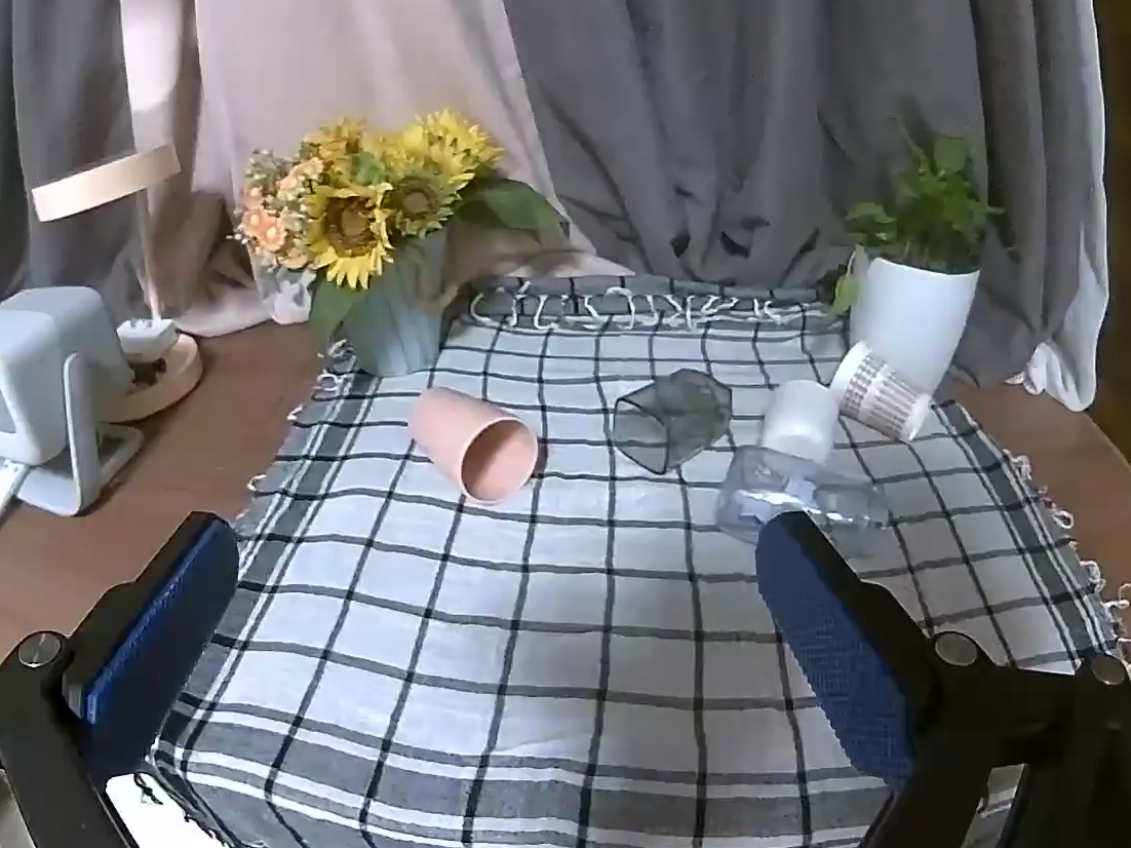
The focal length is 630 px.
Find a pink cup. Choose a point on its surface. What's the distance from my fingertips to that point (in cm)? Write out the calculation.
Where the fingertips would meet: at (495, 501), depth ≈ 13.1 cm
Pink cup: at (455, 434), depth ≈ 48.2 cm
Forward = object depth - fingertip depth = 48.2 - 13.1 = 35.1 cm
Right of the fingertips ≈ -3.1 cm
Down from the fingertips ≈ 4.0 cm
Distance = √(forward² + right² + down²) = √(35.1² + (-3.1)² + 4.0²) = 35.5 cm
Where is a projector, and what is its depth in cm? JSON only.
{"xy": [28, 378], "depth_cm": 42.4}
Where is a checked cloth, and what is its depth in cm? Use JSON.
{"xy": [546, 693], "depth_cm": 33.6}
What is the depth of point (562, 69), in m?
0.656
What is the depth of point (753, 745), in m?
0.281
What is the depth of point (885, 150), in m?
0.597
